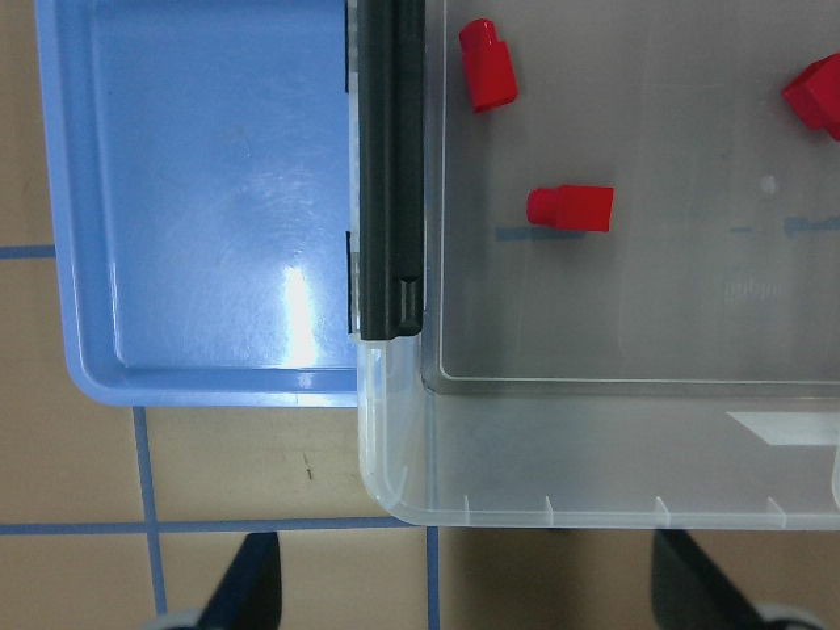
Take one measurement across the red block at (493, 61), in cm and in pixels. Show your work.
Real size: about 3.1 cm
Opposite edges: (464, 69), (509, 58)
Size in pixels = sqrt((509 - 464)^2 + (69 - 58)^2) = 46 px
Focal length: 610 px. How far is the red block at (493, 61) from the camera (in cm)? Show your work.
Distance from the camera = focal length * real size / size in pixels = 610 * 3.1 / 46 = 41.1 cm
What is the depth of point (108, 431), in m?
0.505
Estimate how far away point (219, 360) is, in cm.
49.3
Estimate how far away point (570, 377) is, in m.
0.492
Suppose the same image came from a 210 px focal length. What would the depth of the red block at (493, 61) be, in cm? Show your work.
Distance from the camera = focal length * real size / size in pixels = 210 * 3.1 / 46 = 14.2 cm
